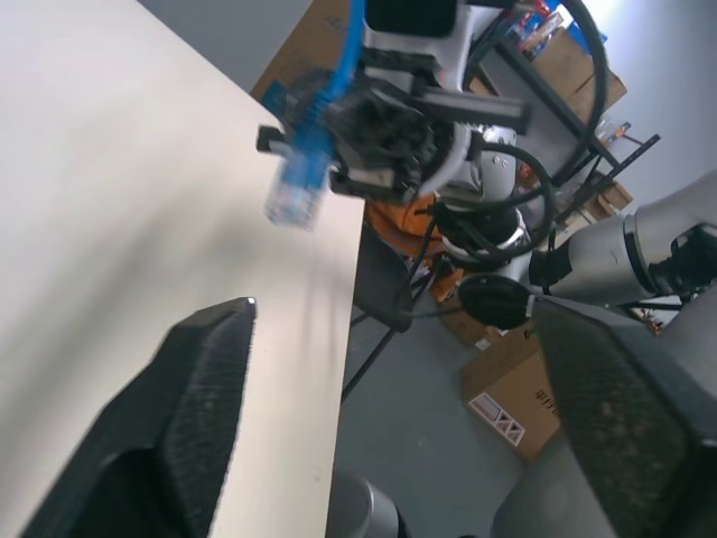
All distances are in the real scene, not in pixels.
- Can you estimate how far point column 484, row 173 is from point column 375, row 68?
- 13.9 cm.
- Can you estimate how far point column 55, row 376 is from point column 556, row 313?
- 19.5 cm.
- Can you estimate how far point column 643, row 341 is from point column 35, row 407?
- 20.4 cm.
- Depth to point column 35, row 407, please.
- 17.1 cm.
- What's the distance from my viewpoint to point column 235, row 361?
- 8.8 cm.
- Which is farther out, point column 643, row 341 or point column 55, row 376?
- Point column 55, row 376.
- What's the camera's distance to point column 556, row 313?
- 9.3 cm.
